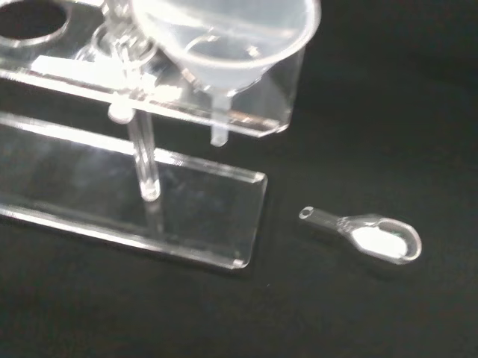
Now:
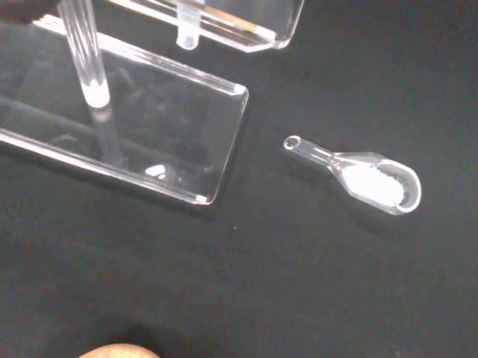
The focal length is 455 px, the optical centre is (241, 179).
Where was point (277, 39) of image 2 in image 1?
[279, 125]
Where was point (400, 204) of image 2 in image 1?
[405, 255]
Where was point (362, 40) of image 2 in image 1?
[352, 131]
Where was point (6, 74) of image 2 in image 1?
[81, 183]
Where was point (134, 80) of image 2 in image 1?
[177, 177]
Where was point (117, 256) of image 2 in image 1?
[174, 316]
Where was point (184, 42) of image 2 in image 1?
[215, 142]
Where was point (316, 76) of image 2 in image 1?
[319, 161]
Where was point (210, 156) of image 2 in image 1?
[241, 229]
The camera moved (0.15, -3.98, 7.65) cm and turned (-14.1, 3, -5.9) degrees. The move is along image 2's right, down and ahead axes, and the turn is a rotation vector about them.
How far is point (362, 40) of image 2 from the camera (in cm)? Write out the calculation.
In image 1: (352, 131)
Lens distortion: small
With the camera's turn undone = (352, 131) rotated by (14.1, -3, 5.9) degrees = (343, 25)
Shift in x = 343 − 362 = -19 px
Pixels from centre = 343 − 241 = 102 px
Depth = (focal length × move right − pixels from centre × move ahead) / shift = (455 × 0.15 − 102 × 7.65) / (-19) = (68.25 − 780.3) / (-19) = -712.05 / (-19) = 37.5 cm
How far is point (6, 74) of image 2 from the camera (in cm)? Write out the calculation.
In image 1: (81, 183)
Lens distortion: small
With the camera's turn undone = (81, 183) rotated by (14.1, -3, 5.9) degrees = (54, 49)
Shift in x = 54 − 6 = 48 px
Pixels from centre = 54 − 241 = -187 px
Depth = (focal length × move right − pixels from centre × move ahead) / shift = (455 × 0.15 − (-187) × 7.65) / 48 = (68.25 − (-1430.55)) / 48 = 1498.8 / 48 = 31.2 cm
